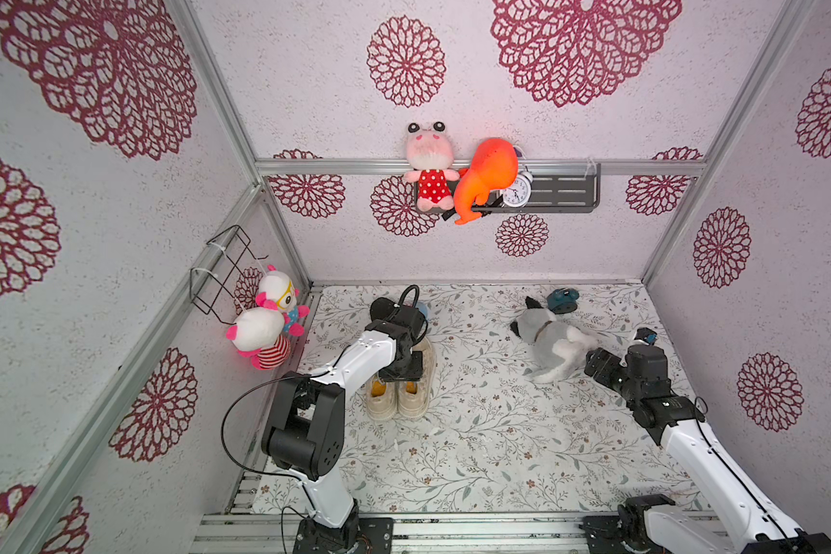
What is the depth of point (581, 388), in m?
0.986
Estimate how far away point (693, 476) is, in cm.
51.9
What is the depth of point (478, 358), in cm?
105.0
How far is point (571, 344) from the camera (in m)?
0.939
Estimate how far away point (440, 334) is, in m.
1.107
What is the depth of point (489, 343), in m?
1.082
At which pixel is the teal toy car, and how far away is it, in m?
(560, 300), 1.104 m
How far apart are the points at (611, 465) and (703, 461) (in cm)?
38.9
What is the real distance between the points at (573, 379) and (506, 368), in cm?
18.7
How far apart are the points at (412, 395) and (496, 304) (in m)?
0.452
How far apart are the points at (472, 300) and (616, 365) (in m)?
0.554
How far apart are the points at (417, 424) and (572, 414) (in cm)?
40.6
